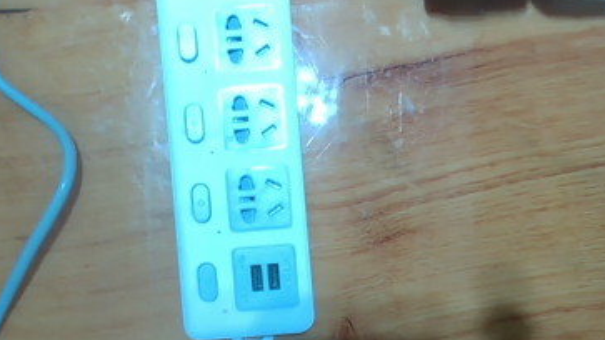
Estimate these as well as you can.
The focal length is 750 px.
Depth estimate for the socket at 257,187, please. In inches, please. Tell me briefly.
The depth of the socket at 257,187 is 16 inches.

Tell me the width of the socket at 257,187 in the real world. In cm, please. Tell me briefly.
The real-world width of the socket at 257,187 is close to 3 centimeters.

